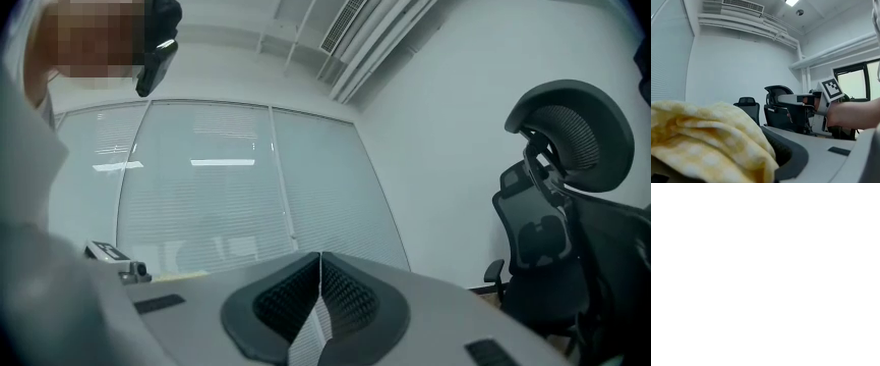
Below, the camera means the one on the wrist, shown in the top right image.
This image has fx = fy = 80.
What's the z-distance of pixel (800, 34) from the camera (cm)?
233.5

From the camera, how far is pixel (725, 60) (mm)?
1657

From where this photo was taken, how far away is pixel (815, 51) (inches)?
83.8

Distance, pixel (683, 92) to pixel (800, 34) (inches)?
138.8

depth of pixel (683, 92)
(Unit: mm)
948

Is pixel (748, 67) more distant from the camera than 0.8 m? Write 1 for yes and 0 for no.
1

